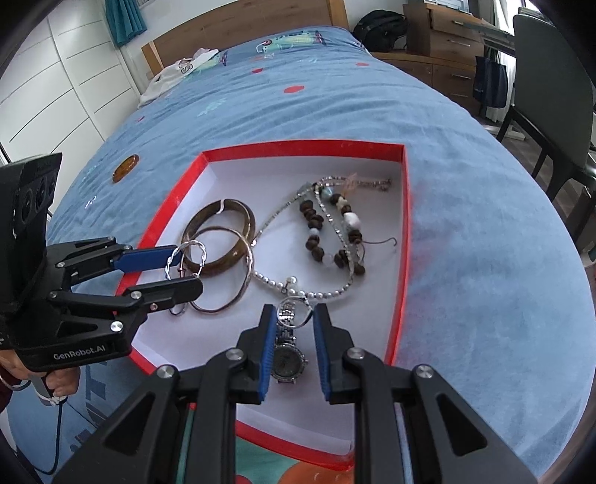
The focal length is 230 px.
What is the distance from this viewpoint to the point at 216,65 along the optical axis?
0.941 metres

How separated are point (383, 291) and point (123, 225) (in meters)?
0.309

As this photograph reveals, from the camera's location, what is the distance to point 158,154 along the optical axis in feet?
1.117

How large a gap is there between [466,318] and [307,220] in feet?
0.445

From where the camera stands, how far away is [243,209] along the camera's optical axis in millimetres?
192

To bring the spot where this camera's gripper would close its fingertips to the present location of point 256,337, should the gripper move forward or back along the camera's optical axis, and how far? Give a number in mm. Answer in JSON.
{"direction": "back", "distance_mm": 41}

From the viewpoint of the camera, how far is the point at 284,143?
0.185 m

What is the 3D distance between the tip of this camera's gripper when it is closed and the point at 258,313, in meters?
0.034

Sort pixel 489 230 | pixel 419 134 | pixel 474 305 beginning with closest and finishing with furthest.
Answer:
pixel 474 305 → pixel 489 230 → pixel 419 134

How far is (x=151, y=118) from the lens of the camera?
58.1cm

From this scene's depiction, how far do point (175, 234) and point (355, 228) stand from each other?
168 mm

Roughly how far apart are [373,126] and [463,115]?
20.3cm

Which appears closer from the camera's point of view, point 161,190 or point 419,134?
point 419,134

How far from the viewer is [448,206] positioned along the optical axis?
0.487 feet

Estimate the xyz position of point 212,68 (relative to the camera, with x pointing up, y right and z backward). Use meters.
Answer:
(1.039, -0.468, -0.935)

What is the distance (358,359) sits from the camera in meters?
0.072

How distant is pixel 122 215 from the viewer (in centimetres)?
25.8

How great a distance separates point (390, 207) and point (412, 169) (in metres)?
0.056

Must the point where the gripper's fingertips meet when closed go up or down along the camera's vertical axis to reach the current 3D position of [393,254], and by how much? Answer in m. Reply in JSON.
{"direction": "up", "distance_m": 0.034}

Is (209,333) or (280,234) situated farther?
(280,234)

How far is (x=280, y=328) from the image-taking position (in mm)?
132

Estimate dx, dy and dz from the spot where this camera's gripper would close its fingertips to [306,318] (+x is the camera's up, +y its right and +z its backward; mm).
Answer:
(-4, 6, -4)

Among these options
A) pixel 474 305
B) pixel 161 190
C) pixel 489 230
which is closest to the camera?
pixel 474 305

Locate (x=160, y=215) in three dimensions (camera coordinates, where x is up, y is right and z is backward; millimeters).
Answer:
(33, -126, -187)

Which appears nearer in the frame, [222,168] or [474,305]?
[474,305]

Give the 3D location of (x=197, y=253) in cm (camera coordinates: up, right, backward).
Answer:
(-0.3, -8.4, -18.6)

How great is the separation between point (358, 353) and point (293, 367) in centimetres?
5.6
